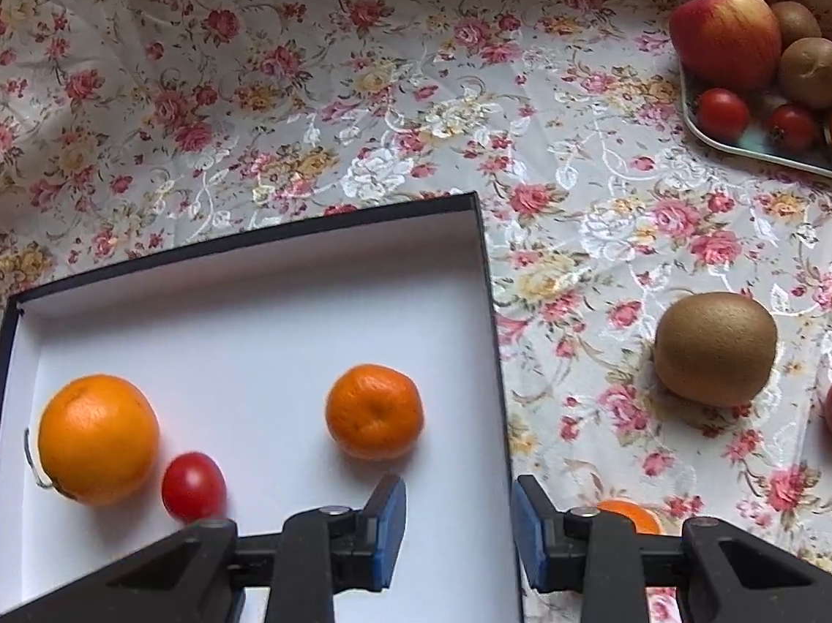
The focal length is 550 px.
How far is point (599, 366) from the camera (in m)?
0.255
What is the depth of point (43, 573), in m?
0.248
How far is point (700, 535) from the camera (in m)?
0.083
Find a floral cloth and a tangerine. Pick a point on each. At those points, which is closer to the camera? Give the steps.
Floral cloth: at (101, 70), depth ≈ 28.9 cm
Tangerine: at (373, 414), depth ≈ 22.5 cm
Comparison: 22.5 < 28.9
Answer: tangerine
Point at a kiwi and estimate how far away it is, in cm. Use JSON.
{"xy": [715, 351], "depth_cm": 21.1}
